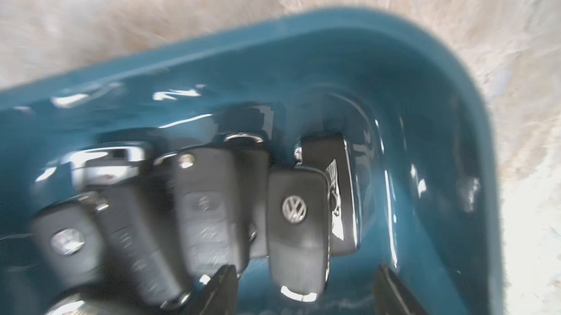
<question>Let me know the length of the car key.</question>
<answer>3 inches</answer>
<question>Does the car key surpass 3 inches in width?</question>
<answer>nope</answer>
